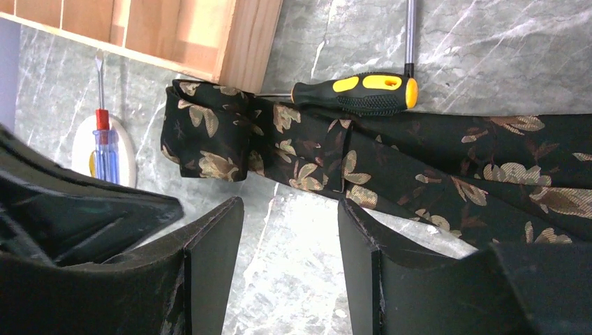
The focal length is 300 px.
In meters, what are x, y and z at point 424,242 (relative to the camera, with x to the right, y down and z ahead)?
(0.079, 0.049, 0.194)

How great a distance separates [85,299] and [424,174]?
0.17 meters

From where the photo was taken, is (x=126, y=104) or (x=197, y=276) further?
(x=126, y=104)

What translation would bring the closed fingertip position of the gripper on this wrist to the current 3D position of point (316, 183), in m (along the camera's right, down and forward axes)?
(0.016, -0.006, 0.067)

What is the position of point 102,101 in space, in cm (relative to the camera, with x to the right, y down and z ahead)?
(-21.4, -7.0, 32.4)

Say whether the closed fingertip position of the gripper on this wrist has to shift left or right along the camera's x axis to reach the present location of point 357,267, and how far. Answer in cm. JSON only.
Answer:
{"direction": "right", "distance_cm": 2.4}

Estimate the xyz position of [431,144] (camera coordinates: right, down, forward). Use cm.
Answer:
(7.7, -1.3, 18.0)

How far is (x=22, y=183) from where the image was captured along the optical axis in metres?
0.16

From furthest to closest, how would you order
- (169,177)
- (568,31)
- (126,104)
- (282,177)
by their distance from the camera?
(126,104) → (169,177) → (282,177) → (568,31)

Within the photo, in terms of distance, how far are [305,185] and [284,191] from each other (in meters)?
0.03

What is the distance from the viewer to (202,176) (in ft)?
0.70

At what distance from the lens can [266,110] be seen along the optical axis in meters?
0.23

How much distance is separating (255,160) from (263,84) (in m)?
0.06

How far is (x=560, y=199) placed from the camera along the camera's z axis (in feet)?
0.50

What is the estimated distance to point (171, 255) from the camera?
0.249ft

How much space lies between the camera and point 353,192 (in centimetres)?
20.3

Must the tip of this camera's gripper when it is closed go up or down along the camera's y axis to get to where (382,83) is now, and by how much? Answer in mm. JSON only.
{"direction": "up", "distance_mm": 67}

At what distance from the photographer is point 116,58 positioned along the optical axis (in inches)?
13.42

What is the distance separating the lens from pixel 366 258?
0.277 feet

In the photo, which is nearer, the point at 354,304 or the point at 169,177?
the point at 354,304

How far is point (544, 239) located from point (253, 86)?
207mm

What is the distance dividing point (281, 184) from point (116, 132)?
21.5 centimetres

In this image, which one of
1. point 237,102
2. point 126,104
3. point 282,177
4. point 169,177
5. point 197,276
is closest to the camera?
point 197,276

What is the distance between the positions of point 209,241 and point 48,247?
14.4cm

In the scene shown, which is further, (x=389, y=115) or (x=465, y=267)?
(x=389, y=115)

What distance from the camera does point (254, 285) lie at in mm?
265

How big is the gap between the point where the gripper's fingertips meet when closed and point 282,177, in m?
0.09
